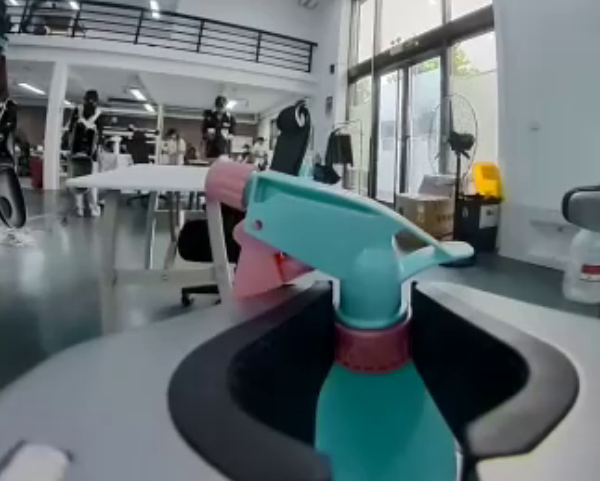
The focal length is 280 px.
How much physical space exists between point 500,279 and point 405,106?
294.2 cm

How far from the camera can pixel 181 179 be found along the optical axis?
3.458 feet

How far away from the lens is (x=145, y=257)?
1.863 m

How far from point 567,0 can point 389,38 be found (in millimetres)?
3065

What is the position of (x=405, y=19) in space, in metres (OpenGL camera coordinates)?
(1.533, 3.386, -3.214)

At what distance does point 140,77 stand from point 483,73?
659.5 centimetres

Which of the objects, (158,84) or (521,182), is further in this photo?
(158,84)

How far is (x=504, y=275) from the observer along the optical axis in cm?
183.0

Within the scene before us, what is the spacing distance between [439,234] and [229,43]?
217.44 inches

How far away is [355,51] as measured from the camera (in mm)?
4564

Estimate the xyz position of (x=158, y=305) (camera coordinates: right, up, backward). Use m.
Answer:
(-0.779, -0.381, -1.601)

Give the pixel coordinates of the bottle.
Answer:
(376,454)

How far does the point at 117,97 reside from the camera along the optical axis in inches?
246.26

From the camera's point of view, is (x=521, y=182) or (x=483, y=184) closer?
(x=521, y=182)

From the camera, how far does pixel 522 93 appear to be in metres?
1.748

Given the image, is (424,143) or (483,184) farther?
(424,143)

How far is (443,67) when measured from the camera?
109.47 inches

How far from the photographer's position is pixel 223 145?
373.7 cm
